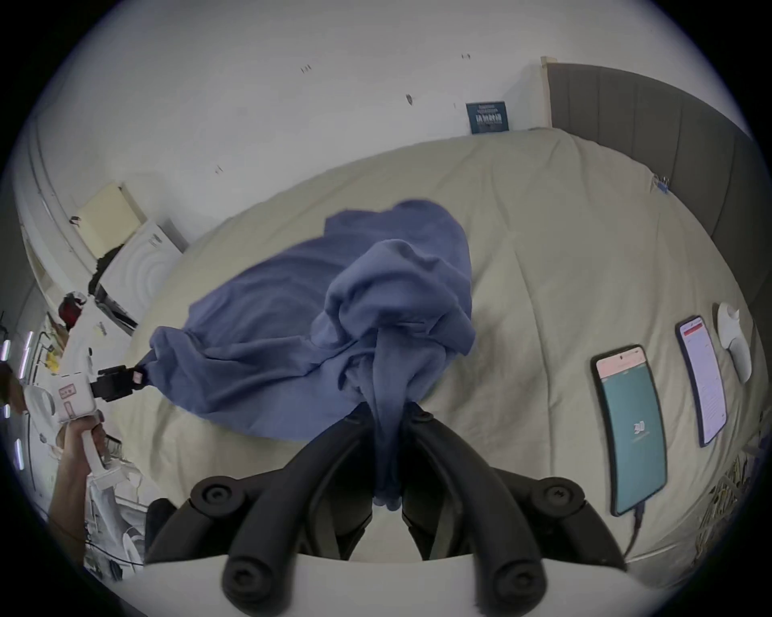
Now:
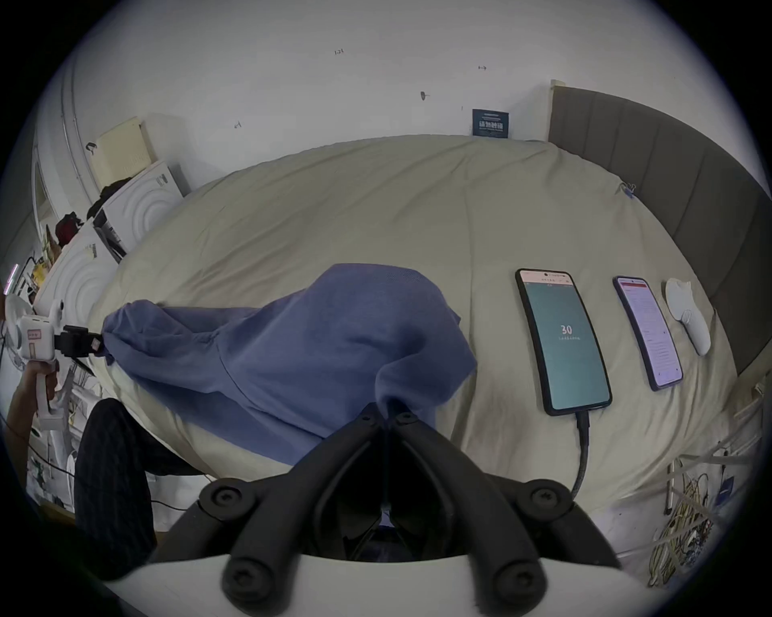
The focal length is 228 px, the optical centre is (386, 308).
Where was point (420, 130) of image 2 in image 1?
[415, 139]
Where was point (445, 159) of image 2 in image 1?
[463, 180]
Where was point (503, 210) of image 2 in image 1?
[559, 258]
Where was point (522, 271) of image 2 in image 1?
[599, 362]
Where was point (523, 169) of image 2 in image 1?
[554, 179]
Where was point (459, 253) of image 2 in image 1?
[528, 349]
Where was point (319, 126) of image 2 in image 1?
[305, 155]
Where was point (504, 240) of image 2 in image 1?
[572, 312]
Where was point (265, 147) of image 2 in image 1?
[253, 188]
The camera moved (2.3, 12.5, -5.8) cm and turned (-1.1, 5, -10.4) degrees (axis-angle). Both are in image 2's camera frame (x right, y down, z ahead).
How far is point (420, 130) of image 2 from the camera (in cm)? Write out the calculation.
Same point in image 1: (415, 139)
Lens distortion: too large to triangulate
Estimated depth: about 83.6 cm
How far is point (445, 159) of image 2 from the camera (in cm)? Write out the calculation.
Same point in image 1: (463, 180)
Lens distortion: too large to triangulate
Estimated depth: about 47.0 cm
